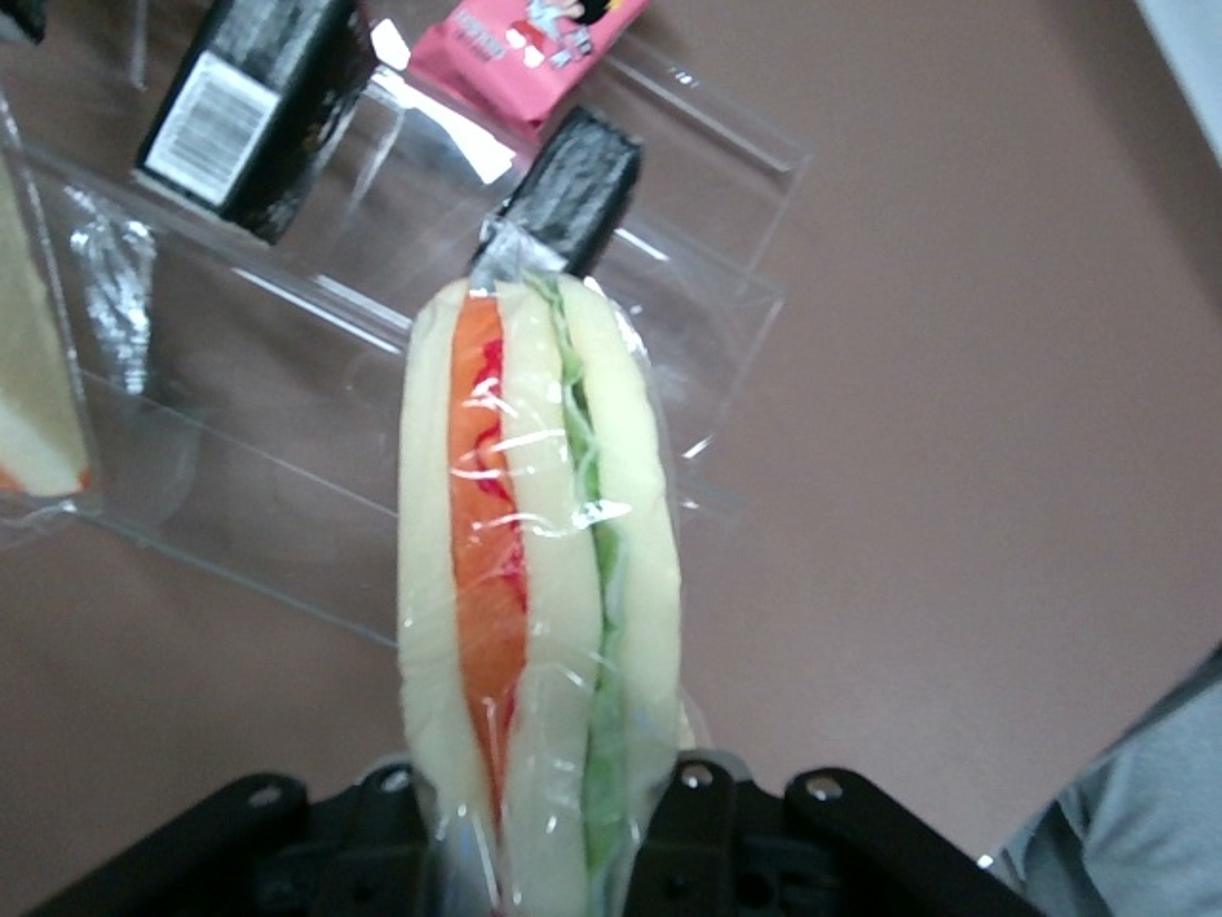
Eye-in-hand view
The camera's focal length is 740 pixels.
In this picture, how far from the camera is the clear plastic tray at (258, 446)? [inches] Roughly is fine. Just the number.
13

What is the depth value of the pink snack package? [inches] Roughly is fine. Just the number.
11

